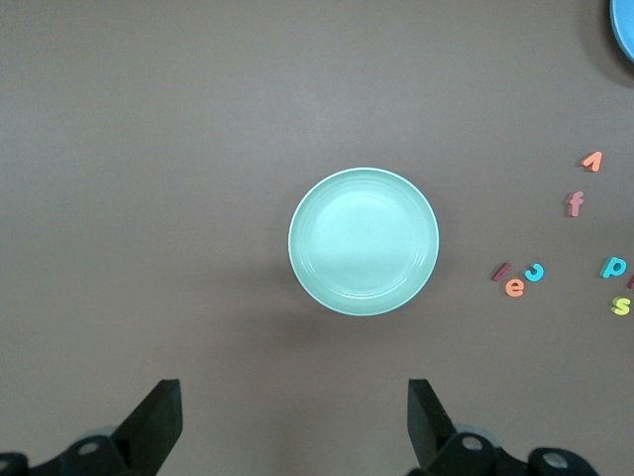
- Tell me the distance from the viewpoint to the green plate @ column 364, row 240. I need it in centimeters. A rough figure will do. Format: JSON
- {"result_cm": 52}
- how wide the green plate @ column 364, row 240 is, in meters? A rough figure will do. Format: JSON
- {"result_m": 0.20}
